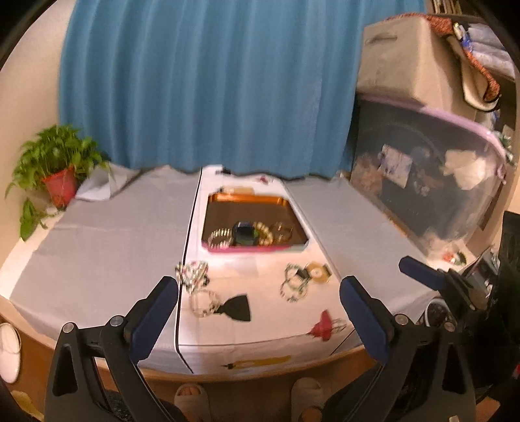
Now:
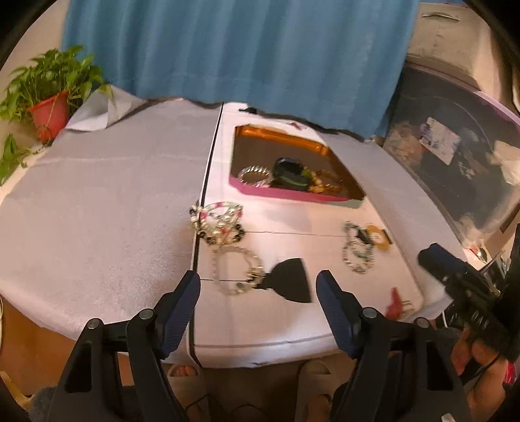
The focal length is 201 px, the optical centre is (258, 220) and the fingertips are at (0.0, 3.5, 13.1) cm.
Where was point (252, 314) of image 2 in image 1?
[211, 327]
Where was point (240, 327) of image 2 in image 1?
[204, 335]
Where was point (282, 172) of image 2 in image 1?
[236, 236]
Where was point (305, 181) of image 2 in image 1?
[253, 240]
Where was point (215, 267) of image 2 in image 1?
[190, 302]
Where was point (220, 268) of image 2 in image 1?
[193, 302]
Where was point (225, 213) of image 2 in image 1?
[197, 268]
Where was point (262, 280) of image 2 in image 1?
[218, 308]
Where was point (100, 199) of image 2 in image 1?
[114, 260]
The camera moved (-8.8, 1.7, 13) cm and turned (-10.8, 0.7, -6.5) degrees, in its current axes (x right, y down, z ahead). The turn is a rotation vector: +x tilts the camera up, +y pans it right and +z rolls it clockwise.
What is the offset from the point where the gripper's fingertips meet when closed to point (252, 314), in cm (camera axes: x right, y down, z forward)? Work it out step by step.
In image 1: (211, 327)
Lens distortion: too large to triangulate
Estimated depth ≈ 17.4 cm
Right of the camera ≈ -0.6 cm
Down from the camera ≈ 8.9 cm
Offset = (right, down, depth) - fingertips = (-0.6, 8.9, 17.4) - (0.0, 3.5, 13.1) = (-0.6, 5.4, 4.3) cm
Between the fingers? no
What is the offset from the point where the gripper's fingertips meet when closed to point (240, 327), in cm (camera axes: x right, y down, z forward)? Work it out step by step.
In image 1: (204, 335)
Lens distortion: too large to triangulate
Estimated depth ≈ 16.2 cm
Right of the camera ≈ -1.6 cm
Down from the camera ≈ 9.7 cm
Offset = (right, down, depth) - fingertips = (-1.6, 9.7, 16.2) - (0.0, 3.5, 13.1) = (-1.6, 6.2, 3.1) cm
Between the fingers? no
